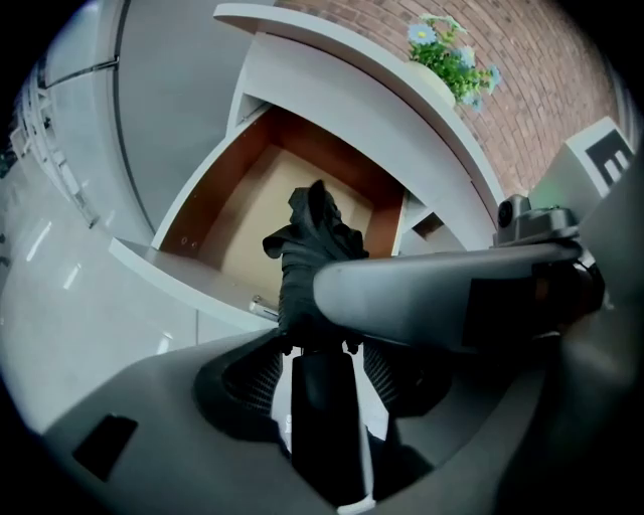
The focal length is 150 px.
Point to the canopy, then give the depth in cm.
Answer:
(313,252), 11.5 cm

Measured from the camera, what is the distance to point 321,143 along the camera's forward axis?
0.793 ft

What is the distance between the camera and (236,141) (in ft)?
0.523

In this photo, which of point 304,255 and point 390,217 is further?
point 390,217

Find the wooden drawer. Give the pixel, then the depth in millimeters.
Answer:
[243, 202], 240 millimeters

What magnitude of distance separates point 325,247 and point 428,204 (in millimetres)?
198

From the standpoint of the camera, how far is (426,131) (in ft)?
0.413

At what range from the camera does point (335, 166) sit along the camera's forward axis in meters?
0.285

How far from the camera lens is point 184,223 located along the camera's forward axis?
0.469ft

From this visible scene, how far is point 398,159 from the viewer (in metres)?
0.163

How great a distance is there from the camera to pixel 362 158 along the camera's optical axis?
0.803ft

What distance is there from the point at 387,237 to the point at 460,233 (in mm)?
150

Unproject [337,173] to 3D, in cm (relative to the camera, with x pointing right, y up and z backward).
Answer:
(3.1, 17.8, -30.2)

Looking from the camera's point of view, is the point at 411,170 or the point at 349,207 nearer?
the point at 411,170

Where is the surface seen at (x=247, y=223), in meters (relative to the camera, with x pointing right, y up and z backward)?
(-0.130, 0.055, -0.240)

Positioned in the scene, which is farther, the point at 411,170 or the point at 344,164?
the point at 344,164

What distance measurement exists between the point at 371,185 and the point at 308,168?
139mm

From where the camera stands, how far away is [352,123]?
0.140 metres

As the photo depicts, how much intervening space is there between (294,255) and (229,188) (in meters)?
0.196
